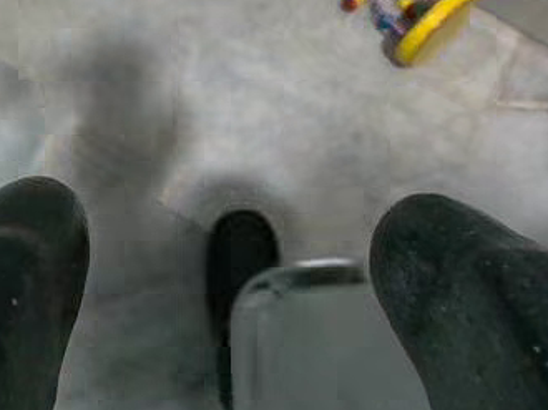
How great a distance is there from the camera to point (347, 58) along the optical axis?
661 mm

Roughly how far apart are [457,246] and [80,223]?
5.1 centimetres

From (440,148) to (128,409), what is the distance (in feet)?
1.268

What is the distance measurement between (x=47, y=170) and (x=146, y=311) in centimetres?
16.8

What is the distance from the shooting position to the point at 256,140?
0.656 m

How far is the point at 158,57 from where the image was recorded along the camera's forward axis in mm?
648

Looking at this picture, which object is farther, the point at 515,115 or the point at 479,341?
the point at 515,115

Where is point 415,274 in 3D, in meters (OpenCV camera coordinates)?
(0.018, 0.009, 0.093)

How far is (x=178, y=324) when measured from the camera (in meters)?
0.646

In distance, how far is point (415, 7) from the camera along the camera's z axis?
652 millimetres

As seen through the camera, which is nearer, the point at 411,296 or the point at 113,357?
the point at 411,296

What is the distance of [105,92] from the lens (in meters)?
0.644

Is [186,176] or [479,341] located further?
[186,176]

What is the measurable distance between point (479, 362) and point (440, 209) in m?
0.025

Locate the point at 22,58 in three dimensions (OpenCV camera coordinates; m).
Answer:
(-0.249, -0.145, 0.637)

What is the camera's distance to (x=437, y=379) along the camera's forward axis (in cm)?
8.9

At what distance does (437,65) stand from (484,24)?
60 mm

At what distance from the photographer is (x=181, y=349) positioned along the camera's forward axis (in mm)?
645

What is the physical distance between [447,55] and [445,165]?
106 mm

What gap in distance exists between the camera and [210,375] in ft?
2.121

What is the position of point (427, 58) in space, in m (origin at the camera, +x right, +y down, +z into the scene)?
(0.146, -0.141, 0.666)
